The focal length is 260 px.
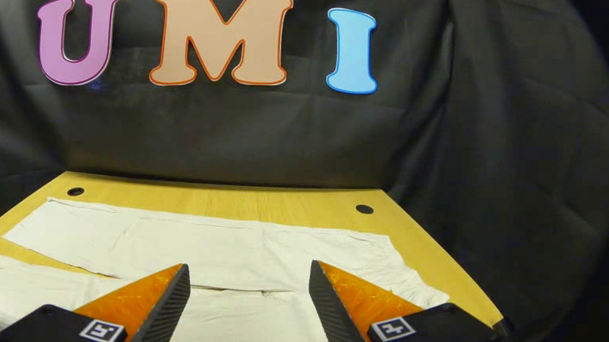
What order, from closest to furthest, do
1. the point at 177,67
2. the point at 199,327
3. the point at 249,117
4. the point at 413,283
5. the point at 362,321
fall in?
the point at 362,321 → the point at 199,327 → the point at 413,283 → the point at 177,67 → the point at 249,117

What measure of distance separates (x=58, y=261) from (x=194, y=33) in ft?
2.136

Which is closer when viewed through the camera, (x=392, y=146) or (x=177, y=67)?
(x=177, y=67)

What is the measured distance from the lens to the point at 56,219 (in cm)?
35.5

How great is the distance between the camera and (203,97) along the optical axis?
57.7cm

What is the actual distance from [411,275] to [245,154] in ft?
1.808

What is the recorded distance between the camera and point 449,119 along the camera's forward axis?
2.763 feet

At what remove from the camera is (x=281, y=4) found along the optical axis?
1.758 feet

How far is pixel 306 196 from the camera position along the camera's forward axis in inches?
30.12

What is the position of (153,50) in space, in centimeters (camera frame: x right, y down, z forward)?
(-34.9, -33.8, 46.4)

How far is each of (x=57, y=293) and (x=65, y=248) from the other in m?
0.131

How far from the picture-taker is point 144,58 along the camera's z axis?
46.6cm

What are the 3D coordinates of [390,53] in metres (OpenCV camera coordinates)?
(0.300, -0.415, 0.700)

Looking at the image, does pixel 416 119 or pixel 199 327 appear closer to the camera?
pixel 199 327

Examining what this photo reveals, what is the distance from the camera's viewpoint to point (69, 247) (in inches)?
12.14

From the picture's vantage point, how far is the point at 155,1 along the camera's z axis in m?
0.403

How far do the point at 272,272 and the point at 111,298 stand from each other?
14.67 inches
